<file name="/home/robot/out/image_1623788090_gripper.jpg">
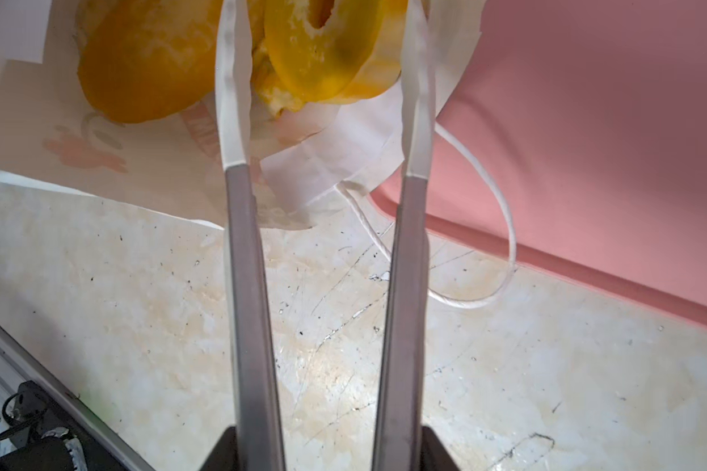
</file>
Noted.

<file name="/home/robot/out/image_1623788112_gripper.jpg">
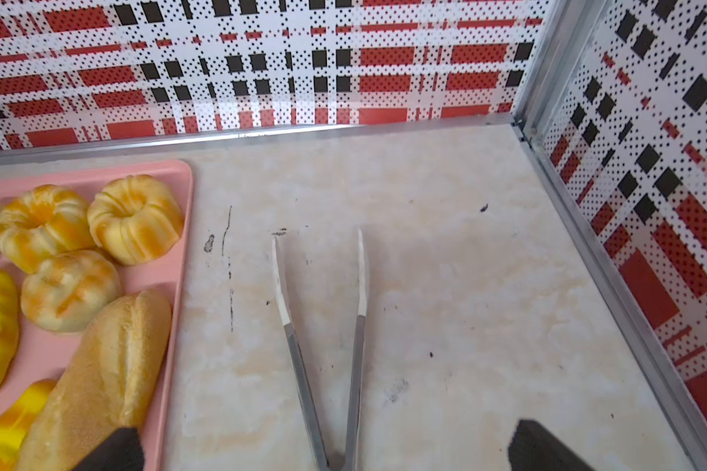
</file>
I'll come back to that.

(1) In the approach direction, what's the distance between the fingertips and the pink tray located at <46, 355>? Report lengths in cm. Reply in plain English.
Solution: Counting only the direction the gripper points, the pink tray located at <46, 355> is ahead of the jaw tips by 19.8 centimetres.
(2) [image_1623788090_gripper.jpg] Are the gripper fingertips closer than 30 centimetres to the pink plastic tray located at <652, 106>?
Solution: Yes
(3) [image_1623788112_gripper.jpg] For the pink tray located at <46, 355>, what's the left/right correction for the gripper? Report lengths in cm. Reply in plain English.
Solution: Measured left/right from the fingertips, the pink tray located at <46, 355> sits 24.0 centimetres to the left.
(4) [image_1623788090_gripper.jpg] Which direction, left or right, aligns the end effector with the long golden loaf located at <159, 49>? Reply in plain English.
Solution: With respect to the fingers, the long golden loaf located at <159, 49> is located on the left.
